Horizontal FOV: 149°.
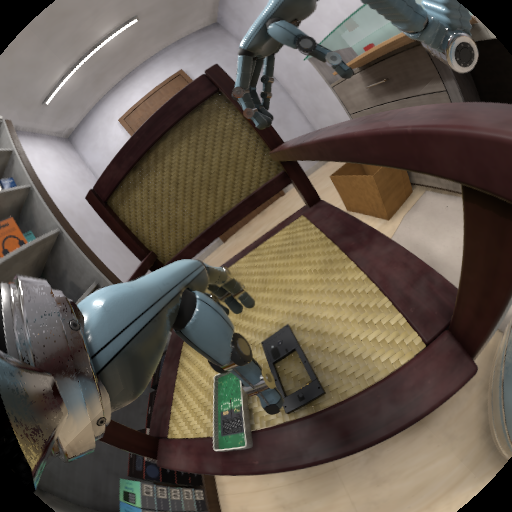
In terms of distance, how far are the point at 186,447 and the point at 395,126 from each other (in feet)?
1.315

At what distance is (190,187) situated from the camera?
46.9cm

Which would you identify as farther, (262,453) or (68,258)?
(68,258)

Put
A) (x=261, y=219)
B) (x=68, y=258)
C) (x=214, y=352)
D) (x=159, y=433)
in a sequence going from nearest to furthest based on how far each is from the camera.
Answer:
1. (x=214, y=352)
2. (x=159, y=433)
3. (x=68, y=258)
4. (x=261, y=219)

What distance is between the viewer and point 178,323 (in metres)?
0.095

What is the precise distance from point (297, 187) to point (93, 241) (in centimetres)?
162.6

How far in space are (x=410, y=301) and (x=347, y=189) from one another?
1017mm

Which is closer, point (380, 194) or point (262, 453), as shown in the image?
point (262, 453)

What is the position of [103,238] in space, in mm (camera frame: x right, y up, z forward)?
(-1352, 155, 1367)

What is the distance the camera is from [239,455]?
0.459 feet

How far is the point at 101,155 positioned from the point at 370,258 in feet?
8.988

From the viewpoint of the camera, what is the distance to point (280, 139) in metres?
0.414

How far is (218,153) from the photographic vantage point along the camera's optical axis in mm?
438

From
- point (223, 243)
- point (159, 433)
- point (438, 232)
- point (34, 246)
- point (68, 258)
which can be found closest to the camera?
point (159, 433)

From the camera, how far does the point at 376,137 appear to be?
8.5 cm

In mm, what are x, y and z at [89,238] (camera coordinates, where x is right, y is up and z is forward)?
(-1359, 143, 1190)

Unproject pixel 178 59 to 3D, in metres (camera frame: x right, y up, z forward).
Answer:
(-0.937, 2.376, 1.372)

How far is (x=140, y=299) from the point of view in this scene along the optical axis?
6.6 cm

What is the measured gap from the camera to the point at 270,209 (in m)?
2.203

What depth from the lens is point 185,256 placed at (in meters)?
0.543

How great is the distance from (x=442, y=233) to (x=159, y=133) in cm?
107.9

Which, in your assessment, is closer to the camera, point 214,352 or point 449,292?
point 214,352

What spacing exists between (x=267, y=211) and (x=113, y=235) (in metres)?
1.681
